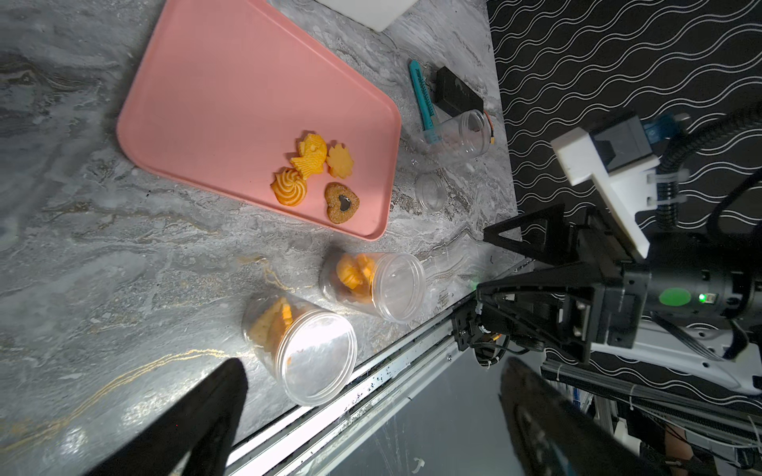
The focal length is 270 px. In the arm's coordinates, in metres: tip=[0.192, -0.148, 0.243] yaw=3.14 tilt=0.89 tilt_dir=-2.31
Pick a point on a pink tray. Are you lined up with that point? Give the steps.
Pink tray: pixel (230, 90)
Where the gripper would land if it went straight down: (229, 306)
Error right in the picture: about -0.014 m
Error up in the picture: about 0.210 m
Picture right, in the arm's axes = (cos(yaw), sin(yaw)) = (cos(3.14), sin(3.14)) = (-1.000, 0.002)
Picture up, in the arm's axes = (-sin(yaw), cos(yaw)) = (-0.002, -1.000)
Move = error right * picture right + error up * picture up = -0.014 * (-1.000, 0.002) + 0.210 * (-0.002, -1.000) = (0.014, -0.210) m
Goal = tip + move = (0.192, -0.148) + (0.014, -0.210) = (0.206, -0.358) m
Length of the move = sqrt(0.014^2 + (-0.210)^2) = 0.210 m
Lined up (within 0.02 m)? 0.210 >= 0.02, so no
